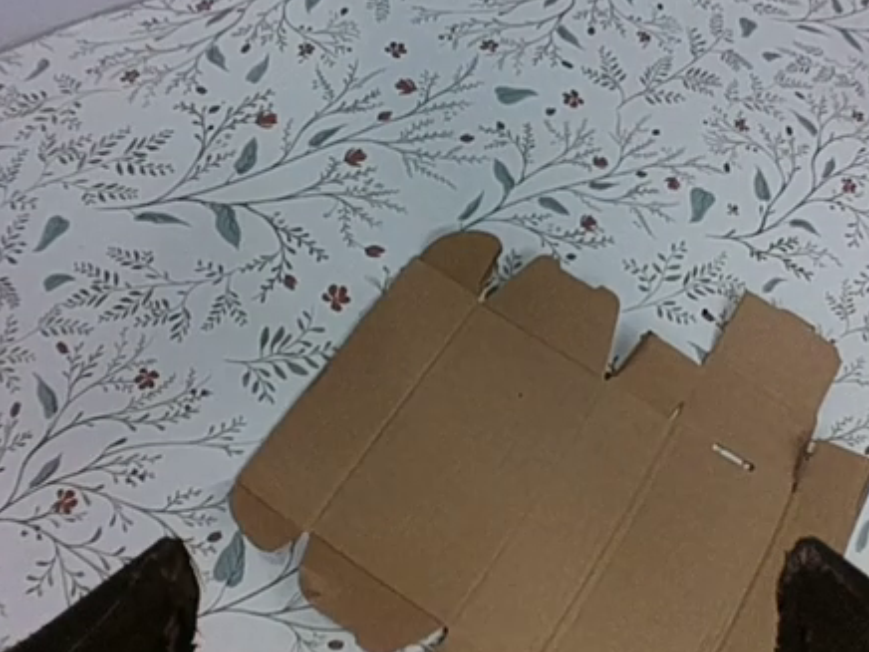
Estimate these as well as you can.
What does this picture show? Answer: An unfolded brown cardboard box lies on a white surface with a pattern of leaves, branches and small red flowers, with two dark gripper fingers at the bottom corners.
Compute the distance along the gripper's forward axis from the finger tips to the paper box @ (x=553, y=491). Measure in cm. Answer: 20.9 cm more.
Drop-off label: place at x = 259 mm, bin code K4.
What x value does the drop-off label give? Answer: The label gives an x value of 259 mm.
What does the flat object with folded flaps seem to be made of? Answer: Brown cardboard
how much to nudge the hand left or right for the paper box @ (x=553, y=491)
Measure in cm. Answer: About 3.7 cm right, I think.
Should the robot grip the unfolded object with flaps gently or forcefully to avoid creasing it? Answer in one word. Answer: Gently
